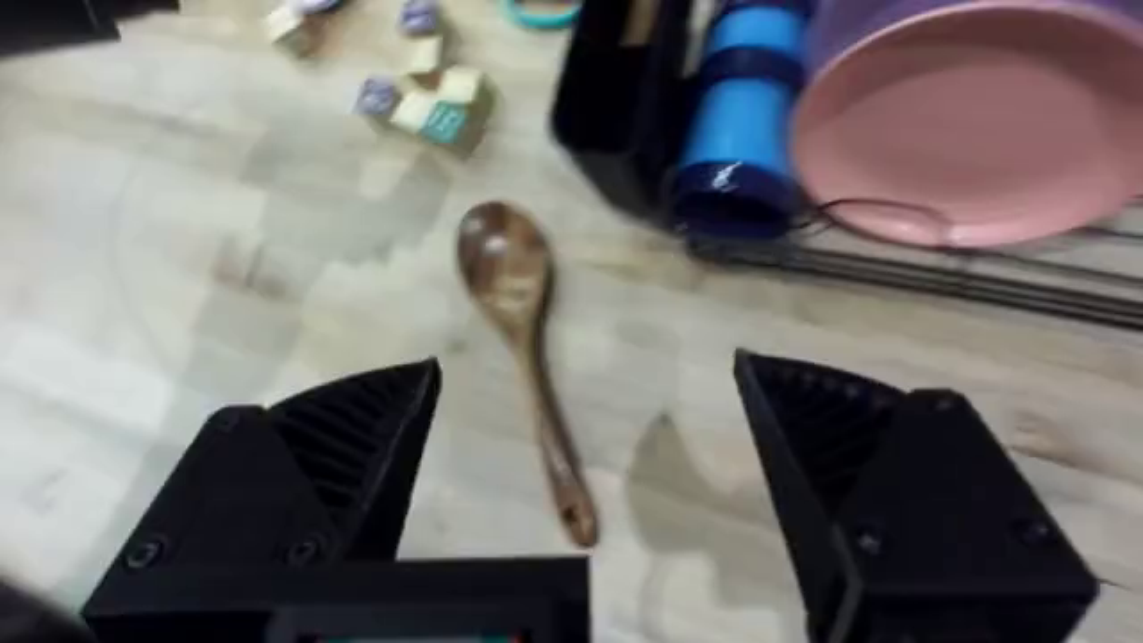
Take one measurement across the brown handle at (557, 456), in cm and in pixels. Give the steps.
Real size ≈ 14.1 cm
Edge pixels: (522, 350), (587, 545)
Apparent size = √((587 - 522)² + (545 - 350)²) = 206 px
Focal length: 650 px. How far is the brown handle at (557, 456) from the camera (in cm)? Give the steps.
Depth = focal length × real size / apparent size = 650 × 14.1 / 206 = 44.5 cm
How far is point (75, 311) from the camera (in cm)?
59.4
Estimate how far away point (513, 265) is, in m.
0.490
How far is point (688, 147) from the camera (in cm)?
41.2
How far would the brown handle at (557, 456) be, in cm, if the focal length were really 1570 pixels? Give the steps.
Depth = focal length × real size / apparent size = 1570 × 14.1 / 206 = 107.5 cm
